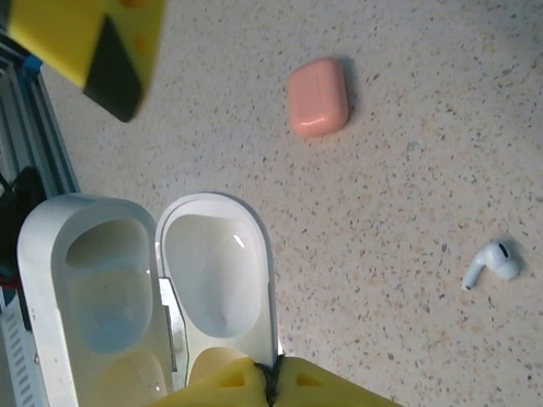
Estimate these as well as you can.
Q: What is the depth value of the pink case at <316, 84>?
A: 31.4 cm.
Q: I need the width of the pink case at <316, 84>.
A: 4.2 cm.
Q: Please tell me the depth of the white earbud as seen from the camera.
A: 23.4 cm.
